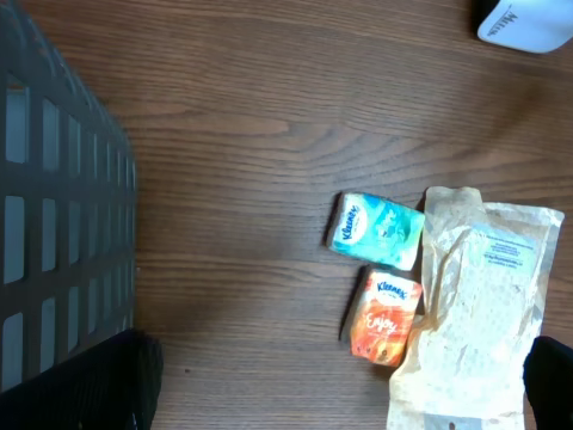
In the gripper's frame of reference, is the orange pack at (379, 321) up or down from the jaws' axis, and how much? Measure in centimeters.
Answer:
down by 15.5 centimeters
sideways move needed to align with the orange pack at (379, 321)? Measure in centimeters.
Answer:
right by 3.3 centimeters
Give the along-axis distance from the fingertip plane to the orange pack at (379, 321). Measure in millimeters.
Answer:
187 millimeters
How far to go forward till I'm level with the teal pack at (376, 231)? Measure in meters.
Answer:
0.218 meters
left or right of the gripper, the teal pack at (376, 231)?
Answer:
right
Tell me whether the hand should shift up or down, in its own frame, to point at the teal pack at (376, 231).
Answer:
down
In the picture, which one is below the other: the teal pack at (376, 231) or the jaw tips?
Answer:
the jaw tips
